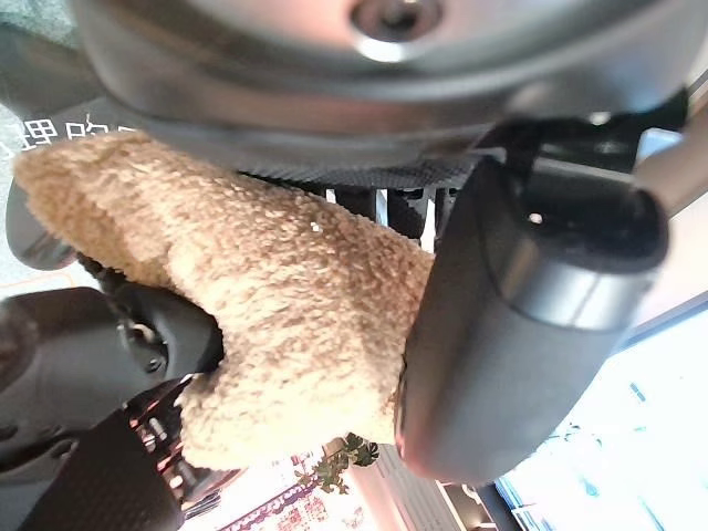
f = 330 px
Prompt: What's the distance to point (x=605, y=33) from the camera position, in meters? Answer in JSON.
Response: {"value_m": 0.040}

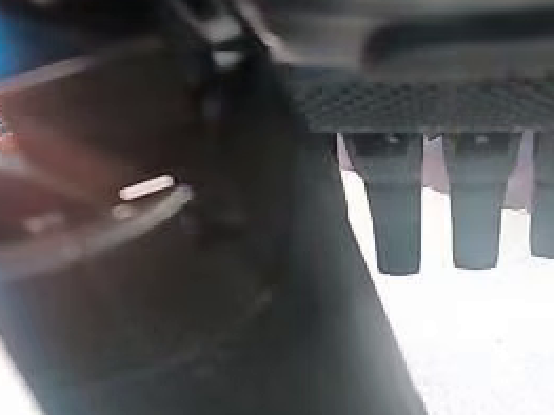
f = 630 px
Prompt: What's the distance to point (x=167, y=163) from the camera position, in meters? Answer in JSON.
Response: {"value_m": 0.058}

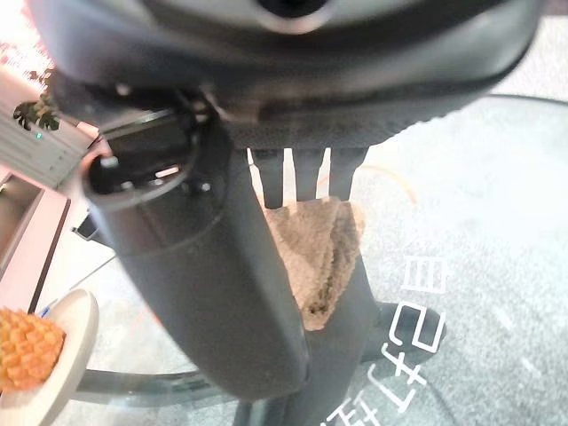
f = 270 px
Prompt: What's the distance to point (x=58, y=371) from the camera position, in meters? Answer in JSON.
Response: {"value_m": 0.322}

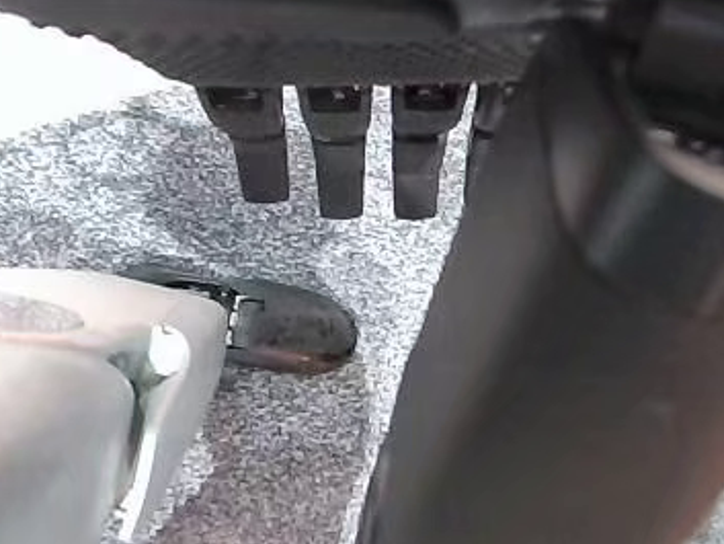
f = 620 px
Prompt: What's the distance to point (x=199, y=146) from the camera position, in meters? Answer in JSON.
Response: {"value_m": 0.470}

